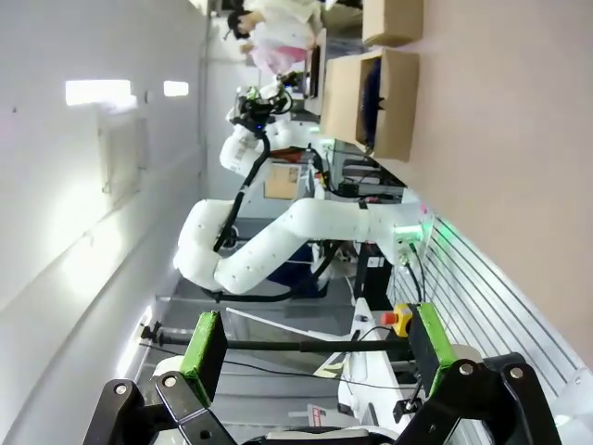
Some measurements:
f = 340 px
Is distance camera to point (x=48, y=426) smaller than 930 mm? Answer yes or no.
No
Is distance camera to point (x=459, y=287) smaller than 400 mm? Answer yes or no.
No
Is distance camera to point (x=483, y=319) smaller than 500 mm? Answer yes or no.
No
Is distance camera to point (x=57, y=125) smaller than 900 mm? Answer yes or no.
No
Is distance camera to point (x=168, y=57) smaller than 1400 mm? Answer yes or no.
No
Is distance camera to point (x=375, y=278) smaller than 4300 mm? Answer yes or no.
Yes
